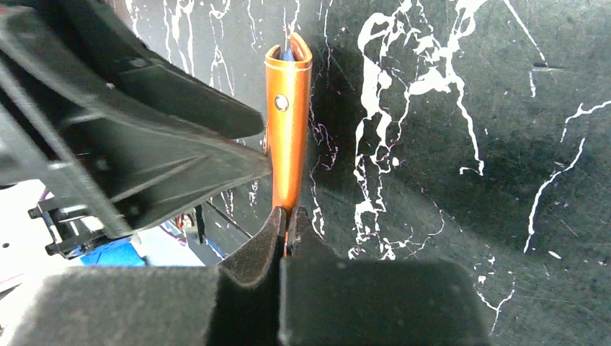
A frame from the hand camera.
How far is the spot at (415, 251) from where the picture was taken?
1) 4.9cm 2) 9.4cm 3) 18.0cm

3

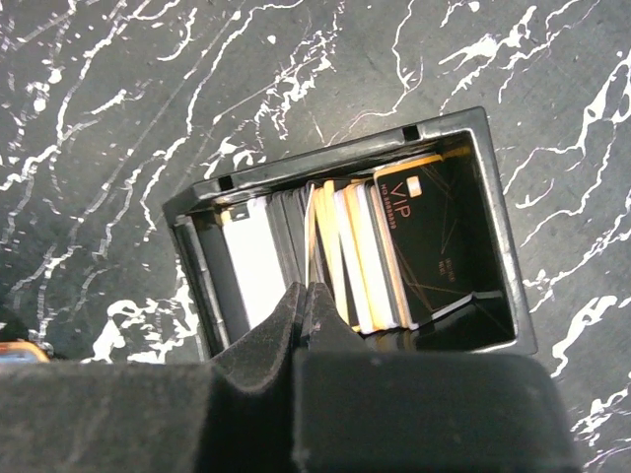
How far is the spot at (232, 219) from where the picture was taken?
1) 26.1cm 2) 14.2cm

1

